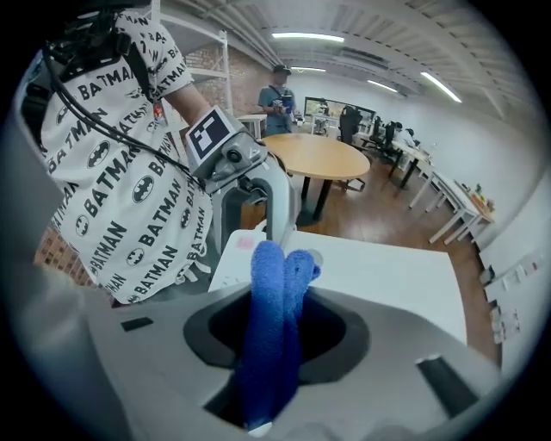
From where this photo was taken, how far away is the spot at pixel 222,291? Reply in plain English.
Relative to the camera, the spot at pixel 222,291 sits at a depth of 0.076 meters.
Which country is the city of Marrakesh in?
Morocco
Measure the straight-line distance from the spot at pixel 353,261 to the point @ 271,285. Reply in plain English.
Measured point to point, the spot at pixel 353,261 and the point @ 271,285 are 0.368 meters apart.
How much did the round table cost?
The photo can't tell me what the table cost.
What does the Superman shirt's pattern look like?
It says Batman, not Superman, with bat logos.
how far is it the spot at pixel 222,291 to the spot at pixel 315,295
Reply in plain English.
Straight-line distance, the spot at pixel 222,291 to the spot at pixel 315,295: 0.064 meters.
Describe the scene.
A gripper holds something blue and fuzzy above a white table in an office-like room. A person in a patterned Batman shirt stands close by, and another person stands further back near a round wooden table. Desks and chairs line the far side under bright ceiling lights.
